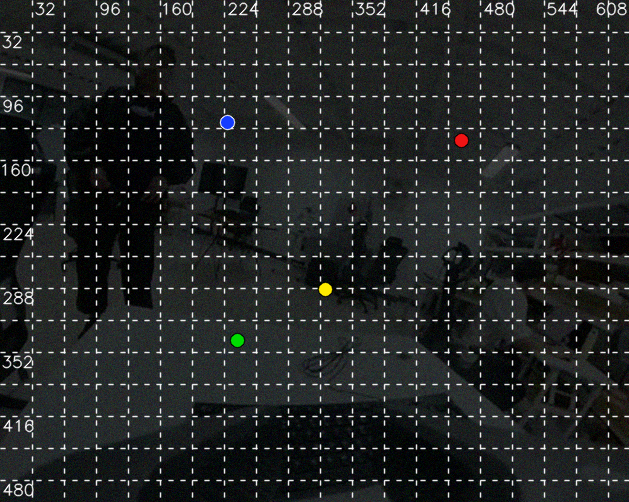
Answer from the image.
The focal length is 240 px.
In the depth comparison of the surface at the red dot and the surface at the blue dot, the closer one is the surface at the red dot.
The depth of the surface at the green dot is 45 cm.
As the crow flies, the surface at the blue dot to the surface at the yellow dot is 433 cm.
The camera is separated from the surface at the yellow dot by 353 cm.
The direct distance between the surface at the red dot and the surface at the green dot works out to 416 cm.
